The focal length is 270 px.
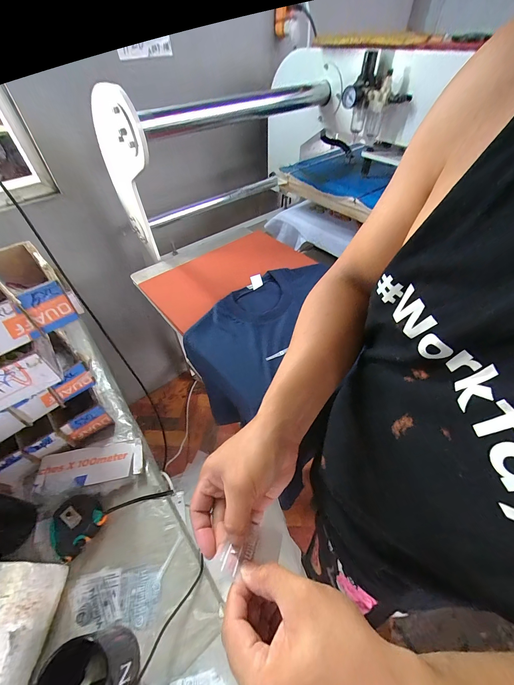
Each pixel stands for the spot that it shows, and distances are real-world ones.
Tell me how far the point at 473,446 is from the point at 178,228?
955mm

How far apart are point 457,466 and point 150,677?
1.543 feet

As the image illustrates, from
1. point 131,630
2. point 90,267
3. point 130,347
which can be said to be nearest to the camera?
point 131,630

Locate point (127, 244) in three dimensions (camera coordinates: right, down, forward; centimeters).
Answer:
(-44.7, -33.9, 94.6)

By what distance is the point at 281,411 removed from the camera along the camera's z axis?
0.275m

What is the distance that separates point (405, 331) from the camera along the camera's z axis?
22.6 centimetres

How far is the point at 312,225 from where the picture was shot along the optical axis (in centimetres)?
92.5

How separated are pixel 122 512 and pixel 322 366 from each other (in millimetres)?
441

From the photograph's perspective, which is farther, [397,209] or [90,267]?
[90,267]

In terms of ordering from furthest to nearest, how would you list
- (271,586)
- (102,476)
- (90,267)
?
(90,267)
(102,476)
(271,586)

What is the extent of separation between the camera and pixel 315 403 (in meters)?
0.299

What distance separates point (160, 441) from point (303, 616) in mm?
1318

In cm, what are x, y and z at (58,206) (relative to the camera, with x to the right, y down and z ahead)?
(-57.1, -38.9, 78.5)

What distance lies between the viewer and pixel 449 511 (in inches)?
8.32

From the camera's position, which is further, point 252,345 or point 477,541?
point 252,345

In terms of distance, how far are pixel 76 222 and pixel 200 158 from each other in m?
0.423

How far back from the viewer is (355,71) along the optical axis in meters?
0.723

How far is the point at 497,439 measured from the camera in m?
0.167

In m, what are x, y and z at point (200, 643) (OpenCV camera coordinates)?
(-0.076, 0.410, 0.372)

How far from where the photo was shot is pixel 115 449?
1.722 ft

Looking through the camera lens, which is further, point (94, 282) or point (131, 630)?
point (94, 282)

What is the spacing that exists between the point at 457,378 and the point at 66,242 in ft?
3.304

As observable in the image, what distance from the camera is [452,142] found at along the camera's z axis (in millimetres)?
198
